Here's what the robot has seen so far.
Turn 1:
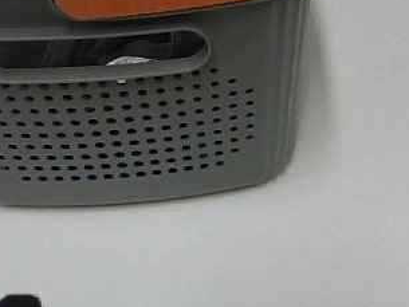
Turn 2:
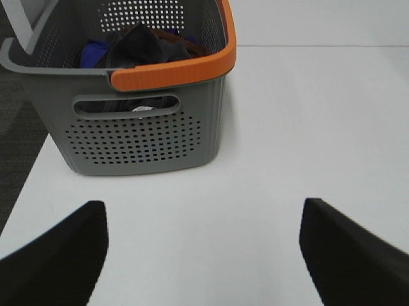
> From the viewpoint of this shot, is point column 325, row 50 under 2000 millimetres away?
Yep
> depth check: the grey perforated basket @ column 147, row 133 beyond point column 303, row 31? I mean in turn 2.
Nope
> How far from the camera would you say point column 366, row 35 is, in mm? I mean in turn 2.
I'd say 764 millimetres.
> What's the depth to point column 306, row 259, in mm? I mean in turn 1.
427 millimetres from the camera.
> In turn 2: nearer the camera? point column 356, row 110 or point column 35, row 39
Point column 35, row 39.
